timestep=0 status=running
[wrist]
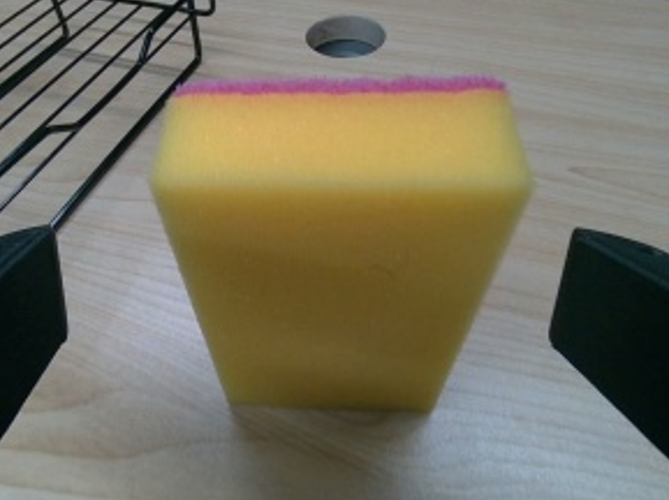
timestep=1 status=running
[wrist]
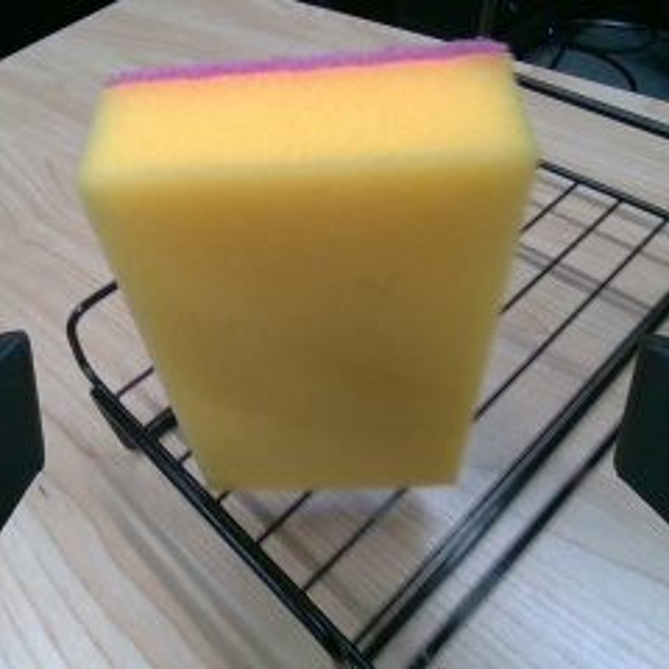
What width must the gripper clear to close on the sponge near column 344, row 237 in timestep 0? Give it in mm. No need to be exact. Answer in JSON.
{"answer_mm": 67}
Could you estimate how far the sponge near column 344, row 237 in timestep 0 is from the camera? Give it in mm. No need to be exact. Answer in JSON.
{"answer_mm": 99}
